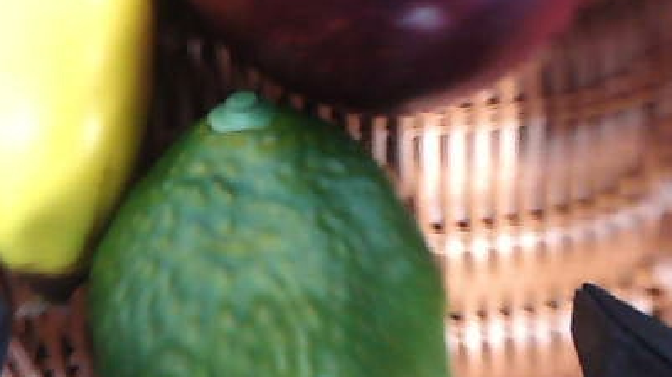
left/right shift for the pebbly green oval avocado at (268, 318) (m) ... left 0.004
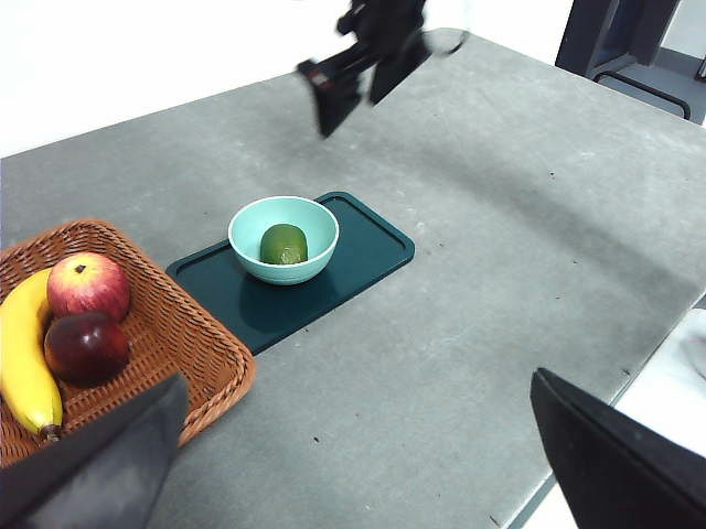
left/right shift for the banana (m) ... left 0.290
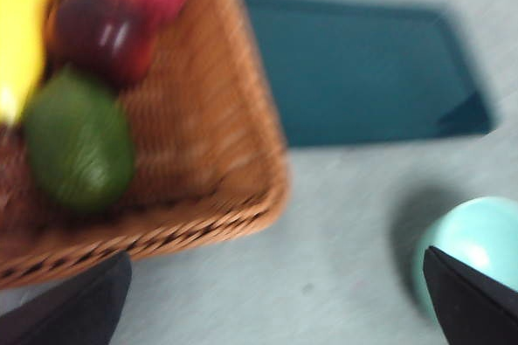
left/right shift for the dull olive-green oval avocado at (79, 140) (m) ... left 0.114
